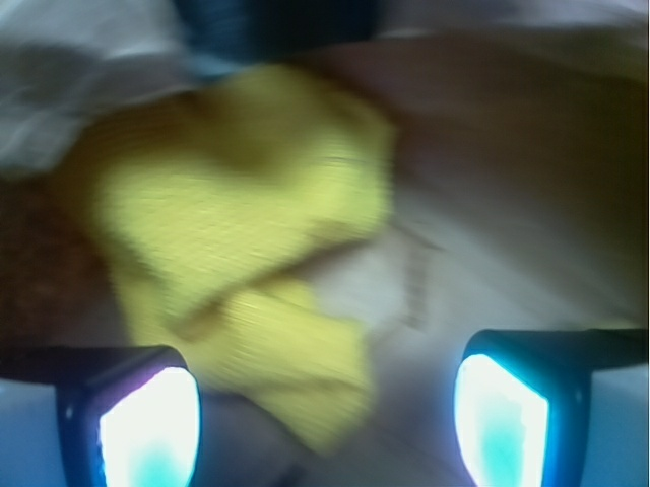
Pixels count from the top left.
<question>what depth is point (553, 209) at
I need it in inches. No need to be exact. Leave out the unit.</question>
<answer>4</answer>
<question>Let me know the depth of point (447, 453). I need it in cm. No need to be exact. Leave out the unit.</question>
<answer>11</answer>
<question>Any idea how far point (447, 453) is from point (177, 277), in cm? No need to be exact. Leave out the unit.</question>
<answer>10</answer>
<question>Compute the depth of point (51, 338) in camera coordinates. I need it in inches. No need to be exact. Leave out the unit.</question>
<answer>5</answer>
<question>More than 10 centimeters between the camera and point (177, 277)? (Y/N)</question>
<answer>N</answer>
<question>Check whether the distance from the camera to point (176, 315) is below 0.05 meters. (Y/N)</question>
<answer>N</answer>
